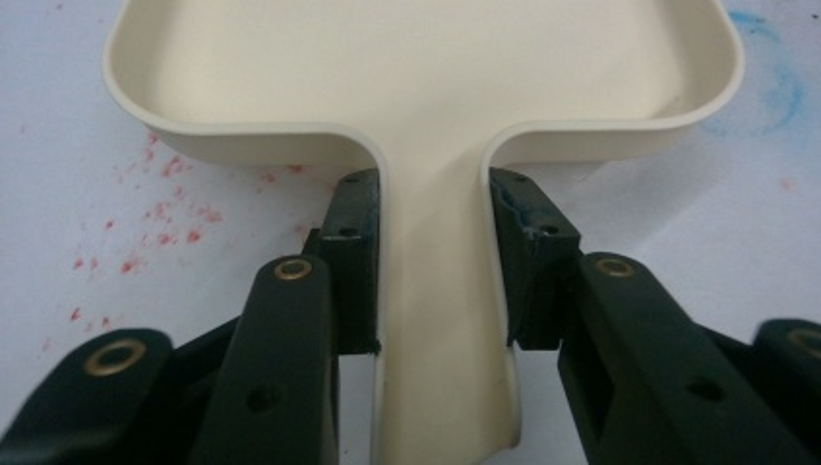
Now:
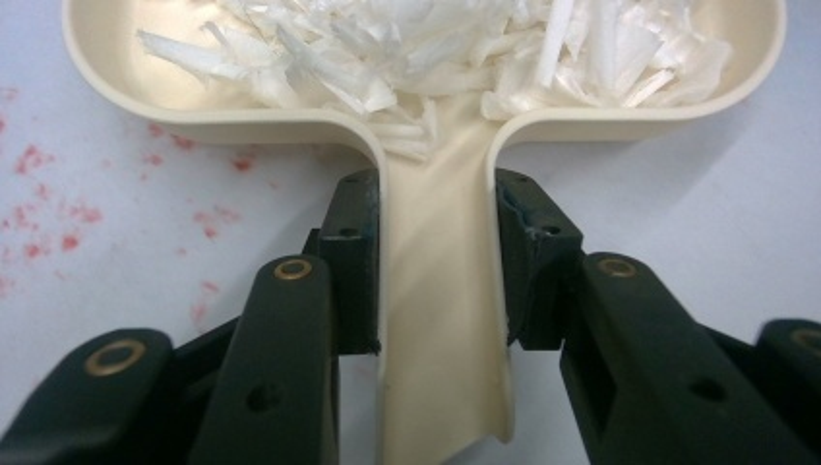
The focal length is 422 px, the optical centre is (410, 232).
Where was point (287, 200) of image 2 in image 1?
hidden
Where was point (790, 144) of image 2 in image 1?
out of view
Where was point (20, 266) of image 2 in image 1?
[152, 250]
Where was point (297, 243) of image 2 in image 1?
hidden
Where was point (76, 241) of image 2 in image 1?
[198, 236]
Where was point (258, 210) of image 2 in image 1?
hidden
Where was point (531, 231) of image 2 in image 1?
on the gripper
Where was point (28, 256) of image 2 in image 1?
[159, 243]
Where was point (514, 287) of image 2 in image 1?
on the gripper
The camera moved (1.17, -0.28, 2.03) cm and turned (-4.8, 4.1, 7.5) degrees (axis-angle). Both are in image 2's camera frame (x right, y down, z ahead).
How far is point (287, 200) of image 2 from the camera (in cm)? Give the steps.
Match in image 1: hidden, so can't triangulate
Depth by eye ~ 12.0 cm
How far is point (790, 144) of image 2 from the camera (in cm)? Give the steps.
Match in image 1: out of view, so can't triangulate
Depth by eye ~ 12.4 cm
